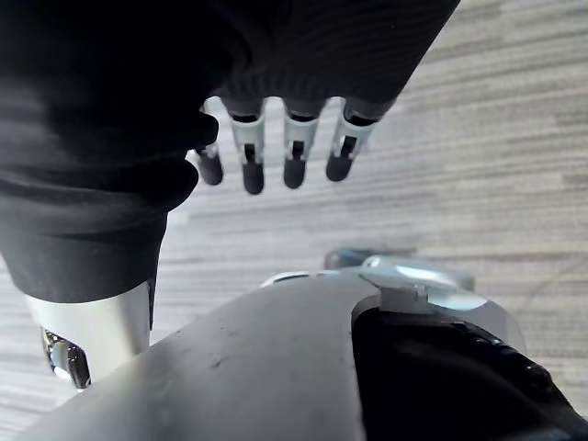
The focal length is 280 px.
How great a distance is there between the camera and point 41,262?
0.080m

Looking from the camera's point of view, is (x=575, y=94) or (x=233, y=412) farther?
(x=575, y=94)

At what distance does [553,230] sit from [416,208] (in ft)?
0.716

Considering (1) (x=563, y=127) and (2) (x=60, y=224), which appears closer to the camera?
(2) (x=60, y=224)

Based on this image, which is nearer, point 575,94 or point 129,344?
point 129,344

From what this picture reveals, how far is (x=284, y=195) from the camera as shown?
25.06 inches

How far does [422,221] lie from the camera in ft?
1.752

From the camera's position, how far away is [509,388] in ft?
0.220

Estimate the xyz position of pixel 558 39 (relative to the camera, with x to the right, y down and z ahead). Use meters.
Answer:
(0.500, -0.355, 0.495)

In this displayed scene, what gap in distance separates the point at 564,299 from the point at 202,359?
622 mm

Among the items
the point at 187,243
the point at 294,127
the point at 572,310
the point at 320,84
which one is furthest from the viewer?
the point at 187,243

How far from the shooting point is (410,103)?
1.857 ft

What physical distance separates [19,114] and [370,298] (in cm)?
10.0

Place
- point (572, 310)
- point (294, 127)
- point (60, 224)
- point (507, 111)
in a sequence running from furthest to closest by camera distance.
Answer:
point (507, 111) → point (572, 310) → point (294, 127) → point (60, 224)

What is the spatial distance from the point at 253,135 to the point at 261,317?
102mm

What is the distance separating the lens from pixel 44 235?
0.206ft

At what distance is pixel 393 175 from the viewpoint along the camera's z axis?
1.839 feet

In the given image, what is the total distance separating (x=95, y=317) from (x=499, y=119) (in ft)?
2.175

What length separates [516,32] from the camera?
51.9cm

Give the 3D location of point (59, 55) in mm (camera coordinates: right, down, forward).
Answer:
(-30, -23, 35)

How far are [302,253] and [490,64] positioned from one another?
1.692 feet

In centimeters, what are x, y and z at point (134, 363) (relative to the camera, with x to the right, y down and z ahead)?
(-3.5, 3.1, 6.4)

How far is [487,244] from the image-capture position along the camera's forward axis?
0.497m
